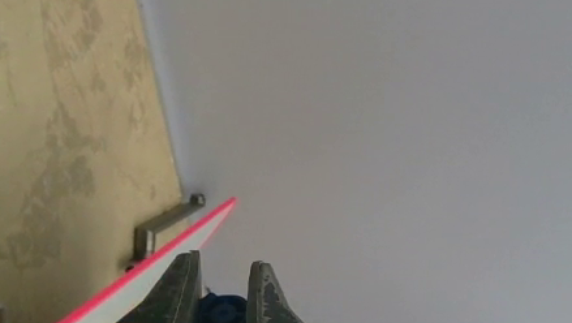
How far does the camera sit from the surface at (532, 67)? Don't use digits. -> Sixty-three centimetres.
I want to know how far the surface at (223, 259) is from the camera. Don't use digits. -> One hundred two centimetres.
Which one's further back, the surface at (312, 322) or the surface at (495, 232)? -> The surface at (312, 322).
